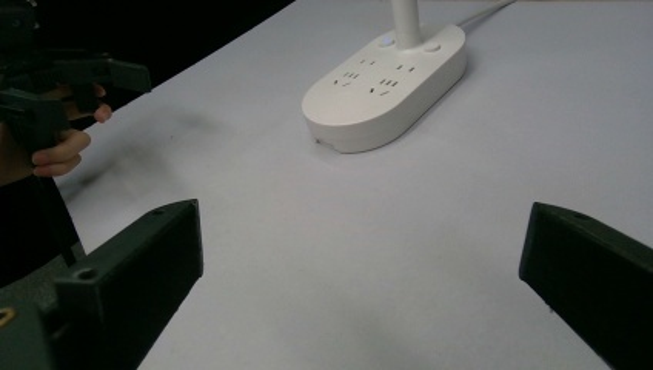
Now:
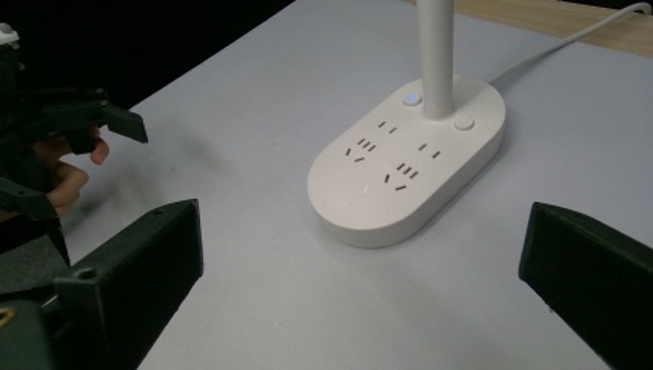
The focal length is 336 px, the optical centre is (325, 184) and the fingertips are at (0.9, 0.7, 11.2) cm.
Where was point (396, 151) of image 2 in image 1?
[377, 74]
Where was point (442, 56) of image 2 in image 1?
out of view
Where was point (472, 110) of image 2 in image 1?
[437, 39]
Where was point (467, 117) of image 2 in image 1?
[434, 43]
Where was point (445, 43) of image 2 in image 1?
out of view
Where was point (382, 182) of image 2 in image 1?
[368, 93]
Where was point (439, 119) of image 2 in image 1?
[411, 48]
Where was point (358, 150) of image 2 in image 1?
[344, 79]
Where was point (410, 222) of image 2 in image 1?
[396, 118]
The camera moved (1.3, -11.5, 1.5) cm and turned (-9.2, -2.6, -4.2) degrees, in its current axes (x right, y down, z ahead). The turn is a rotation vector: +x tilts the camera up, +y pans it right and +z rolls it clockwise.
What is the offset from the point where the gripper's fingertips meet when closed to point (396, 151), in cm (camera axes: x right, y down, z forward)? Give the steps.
In image 1: (377, 74)
Lens distortion: small
Without the rotation = (377, 74) rotated by (9.2, 2.6, 4.2) degrees = (408, 14)
Shift in y = 14 - 151 = -137 px
Pixels from centre = 14 - 184 = -170 px
Depth = (focal length · move down - pixels from centre · move ahead) / shift = (336 · (-11.5) - (-170) · 1.5) / (-137) = (-3864 - (-255)) / (-137) = -3609 / (-137) = 26.3 cm
Right of the camera = (x - centre x) · depth / focal length = (396 - 325) · 26.3 / 336 = 5.6 cm
Down from the camera = (y - centre y) · depth / focal length = (151 - 184) · 26.3 / 336 = -2.6 cm
From the fingertips = (right, down, depth) - fingertips = (5.6, -2.6, 26.3) - (0.9, 0.7, 11.2) = (4.7, -3.3, 15.1) cm
Between the fingers? no
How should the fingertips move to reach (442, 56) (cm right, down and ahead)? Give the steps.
In image 1: out of view, so can't triangulate
Estimated depth ≈ 22.4 cm
Right of the camera = (x - centre x) · depth / focal length = (442 - 325) · 22.4 / 336 = 7.8 cm
Down from the camera = (y - centre y) · depth / focal length = (56 - 184) · 22.4 / 336 = -8.5 cm
From the fingertips = (right, down, depth) - fingertips = (7.8, -8.5, 22.4) - (0.9, 0.7, 11.2) = (6.9, -9.2, 11.2) cm
Between the fingers? no
